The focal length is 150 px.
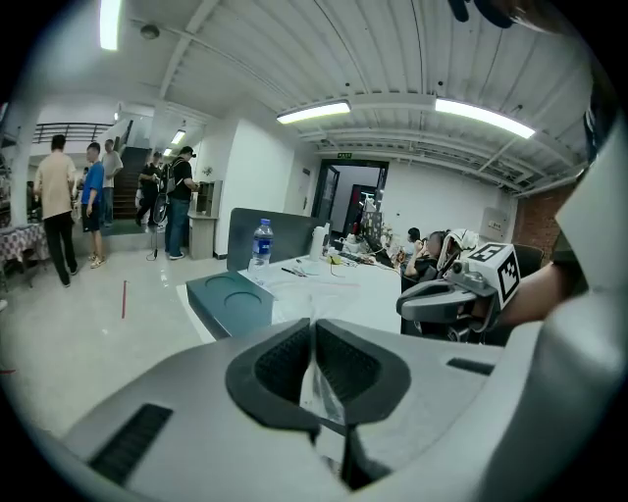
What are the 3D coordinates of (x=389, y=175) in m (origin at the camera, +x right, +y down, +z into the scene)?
(1.881, -1.810, 3.201)

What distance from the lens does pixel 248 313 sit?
0.271m

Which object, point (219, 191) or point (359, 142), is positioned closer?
point (219, 191)

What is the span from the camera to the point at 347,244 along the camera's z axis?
138.4 centimetres

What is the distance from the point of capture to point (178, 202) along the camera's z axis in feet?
5.436

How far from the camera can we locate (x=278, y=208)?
128.10 inches

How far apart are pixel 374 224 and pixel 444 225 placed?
2.714 m

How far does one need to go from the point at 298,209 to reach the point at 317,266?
3.412 metres

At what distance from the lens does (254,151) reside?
7.446ft

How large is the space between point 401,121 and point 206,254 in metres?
4.081

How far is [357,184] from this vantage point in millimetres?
3814

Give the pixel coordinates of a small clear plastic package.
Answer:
(320, 386)

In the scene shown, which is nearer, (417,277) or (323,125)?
(417,277)

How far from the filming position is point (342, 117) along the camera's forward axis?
216.4cm

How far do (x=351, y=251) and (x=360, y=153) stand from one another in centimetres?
305.4

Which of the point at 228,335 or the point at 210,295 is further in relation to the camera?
the point at 210,295

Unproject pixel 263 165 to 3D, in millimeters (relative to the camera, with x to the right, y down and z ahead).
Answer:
(-938, -1586, 2533)

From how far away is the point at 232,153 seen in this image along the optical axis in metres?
1.974
